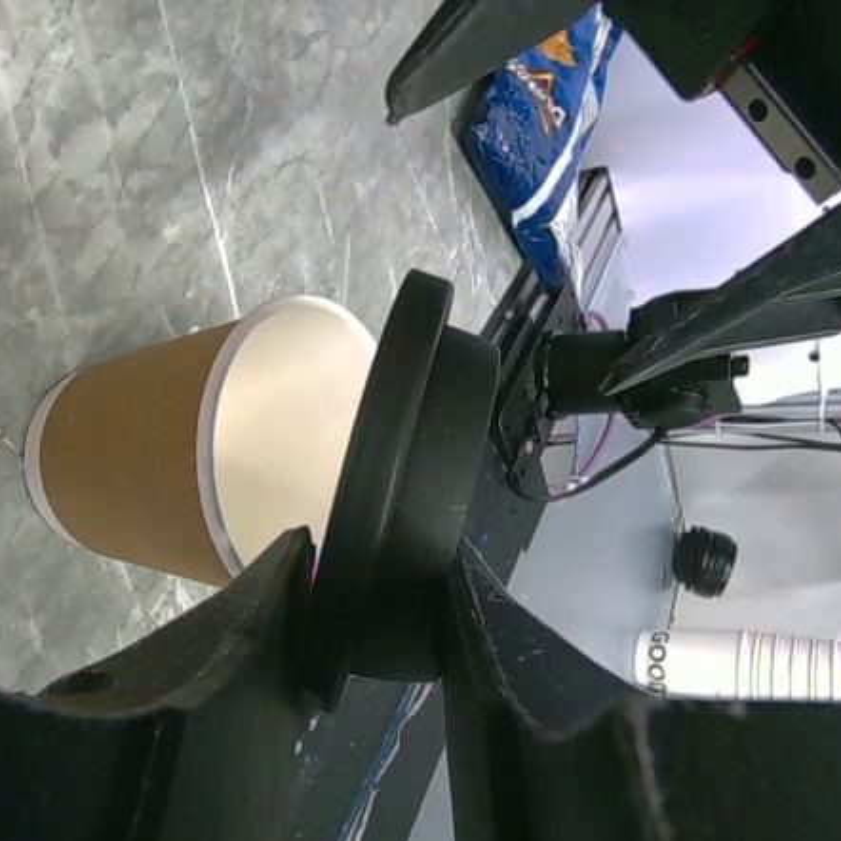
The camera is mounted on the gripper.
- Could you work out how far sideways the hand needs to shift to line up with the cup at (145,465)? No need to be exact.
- Maybe 6 centimetres left.
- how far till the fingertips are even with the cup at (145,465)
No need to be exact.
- 4 centimetres in the pointing direction.
